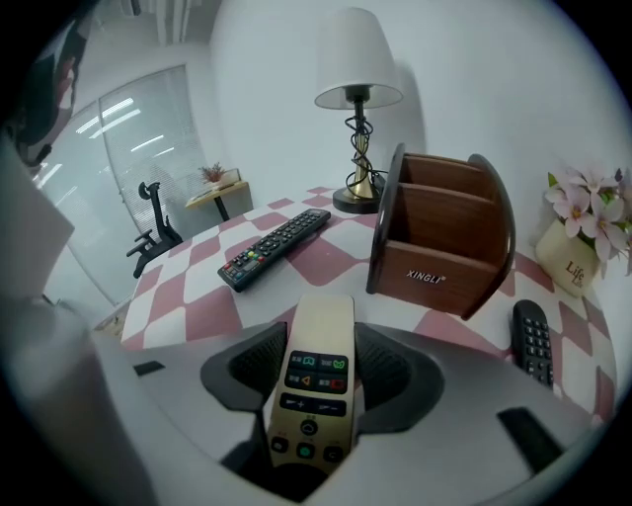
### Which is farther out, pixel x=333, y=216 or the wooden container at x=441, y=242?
pixel x=333, y=216

